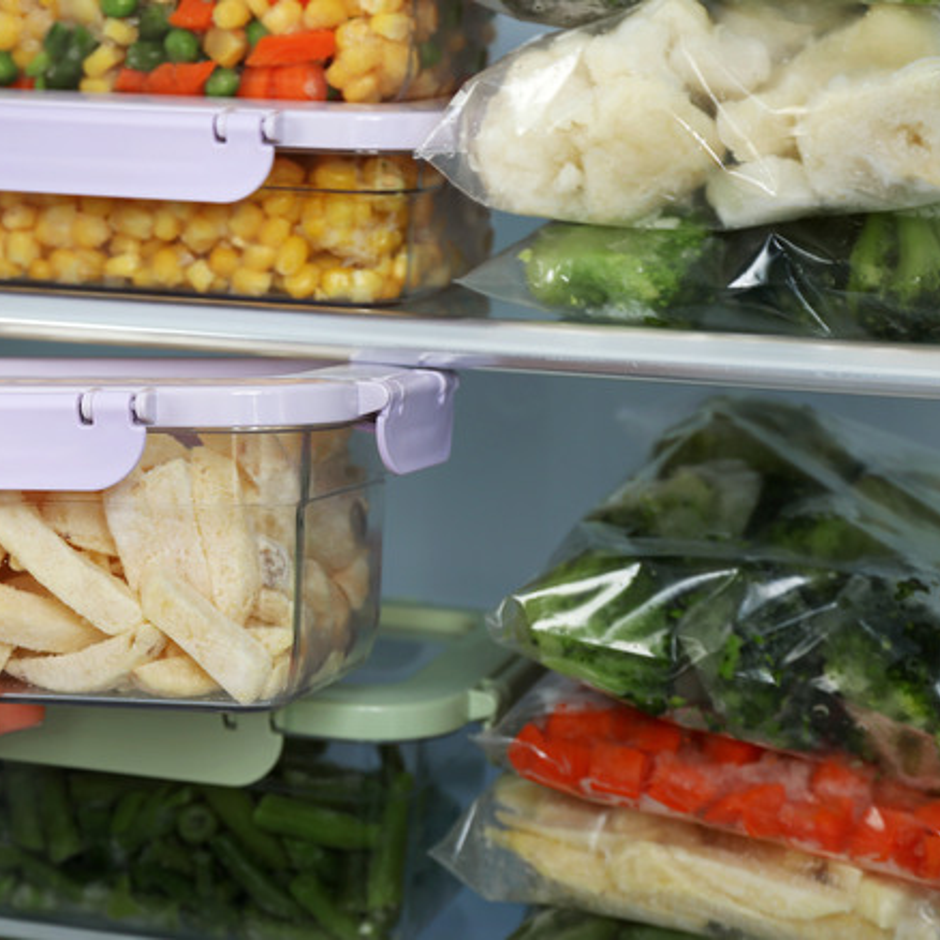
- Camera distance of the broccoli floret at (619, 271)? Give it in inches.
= 27.7
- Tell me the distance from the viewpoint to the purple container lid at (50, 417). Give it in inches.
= 26.3
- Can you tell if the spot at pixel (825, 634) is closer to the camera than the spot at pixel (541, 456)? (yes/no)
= Yes.
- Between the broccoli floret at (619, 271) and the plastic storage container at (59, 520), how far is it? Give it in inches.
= 6.5
